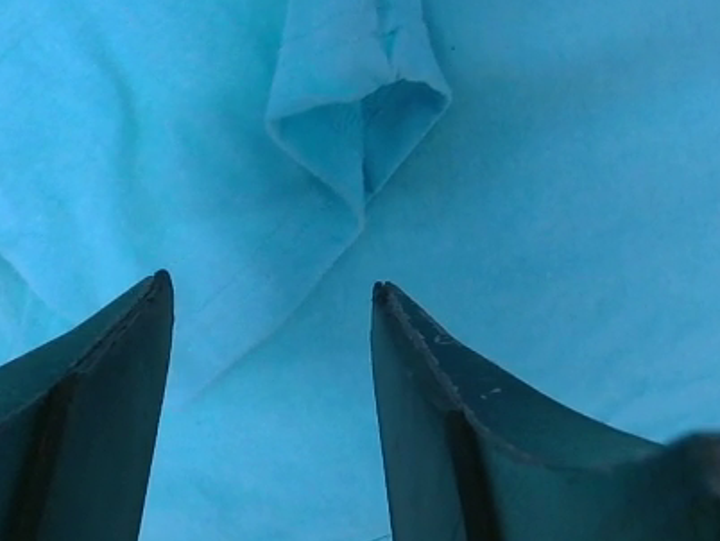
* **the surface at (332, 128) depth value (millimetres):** 178
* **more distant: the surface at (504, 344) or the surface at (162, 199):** surface at (504, 344)
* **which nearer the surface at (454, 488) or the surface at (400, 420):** surface at (454, 488)
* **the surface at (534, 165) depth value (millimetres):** 208
